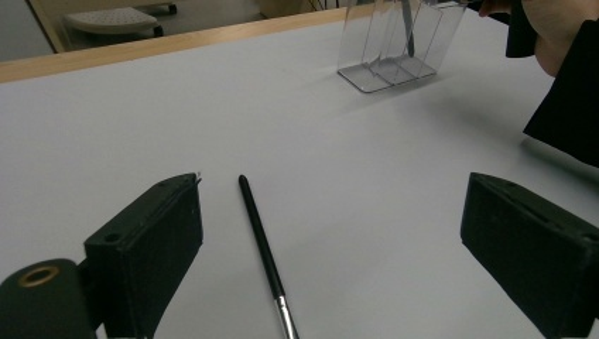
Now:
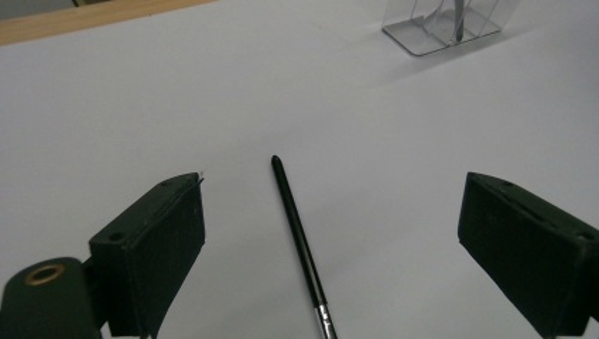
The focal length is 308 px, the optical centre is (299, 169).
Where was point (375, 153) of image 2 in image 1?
[330, 172]
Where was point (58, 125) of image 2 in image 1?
[42, 153]
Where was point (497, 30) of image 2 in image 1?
[433, 72]
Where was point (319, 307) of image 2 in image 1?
[279, 298]
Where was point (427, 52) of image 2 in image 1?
[375, 90]
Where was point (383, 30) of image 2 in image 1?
[338, 72]
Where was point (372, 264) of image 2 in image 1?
[326, 264]
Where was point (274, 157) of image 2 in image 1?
[241, 177]
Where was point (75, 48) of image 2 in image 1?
[61, 88]
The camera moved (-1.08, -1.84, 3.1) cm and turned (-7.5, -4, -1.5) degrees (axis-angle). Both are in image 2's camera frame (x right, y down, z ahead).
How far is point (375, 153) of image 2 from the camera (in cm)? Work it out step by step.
Match in image 1: (330, 172)
Lens distortion: small
Without the rotation = (330, 172) rotated by (7.5, 4, 1.5) degrees = (353, 132)
Parallax in x = 353 − 375 = -22 px
Pixels from centre = 353 − 299 = 54 px
Depth = (focal length × move right − pixels from centre × move ahead) ÷ parallax = (308 × (-1.08) − 54 × 3.1) ÷ (-22) = (-332.64 − 167.4) ÷ (-22) = -500.04 ÷ (-22) = 22.7 cm
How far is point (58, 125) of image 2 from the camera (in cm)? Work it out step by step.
Match in image 1: (42, 153)
Lens distortion: small
Without the rotation = (42, 153) rotated by (7.5, 4, 1.5) degrees = (74, 108)
Parallax in y = 108 − 125 = -17 px
Pixels from centre = 108 − 169 = -61 px
Depth = (focal length × move down − pixels from centre × move ahead) ÷ parallax = (308 × (-1.84) − (-61) × 3.1) ÷ (-17) = (-566.72 − (-189.1)) ÷ (-17) = -377.62 ÷ (-17) = 22.2 cm
